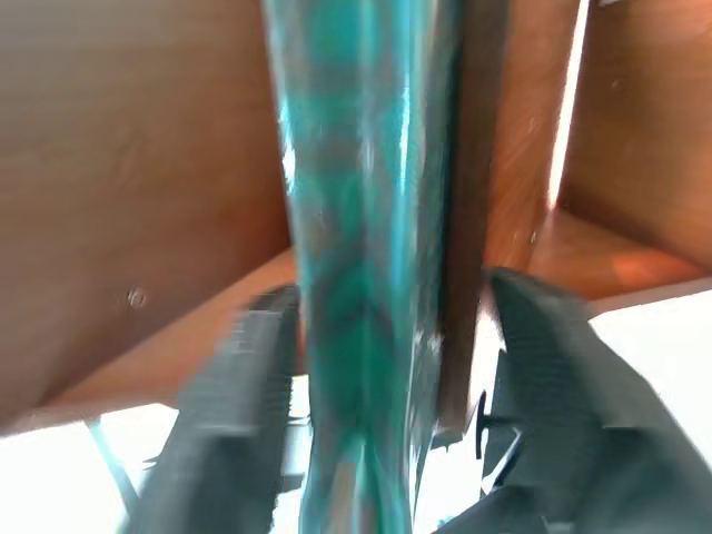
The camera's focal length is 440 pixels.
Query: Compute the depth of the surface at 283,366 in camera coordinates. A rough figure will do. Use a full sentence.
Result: From where the picture was taken, the surface at 283,366 is about 9 cm away.
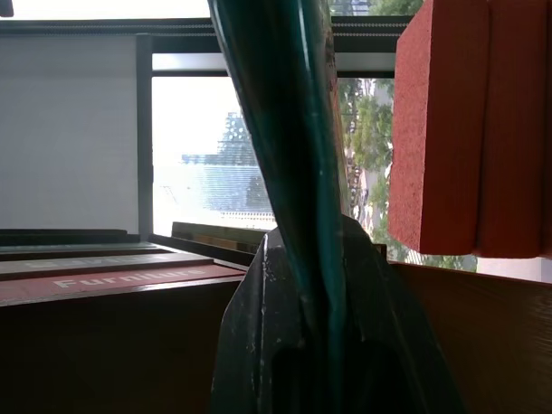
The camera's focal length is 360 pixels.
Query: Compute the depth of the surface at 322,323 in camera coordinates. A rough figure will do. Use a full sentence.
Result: From where the picture was taken, the surface at 322,323 is about 6 cm away.
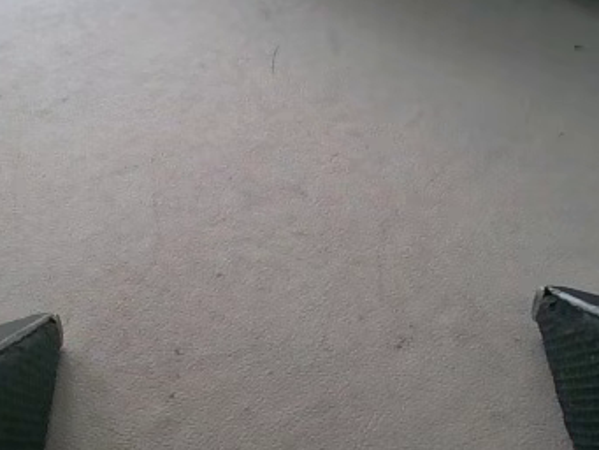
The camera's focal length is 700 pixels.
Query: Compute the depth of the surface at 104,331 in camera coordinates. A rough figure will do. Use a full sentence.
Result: From where the picture was taken, the surface at 104,331 is about 10 cm away.
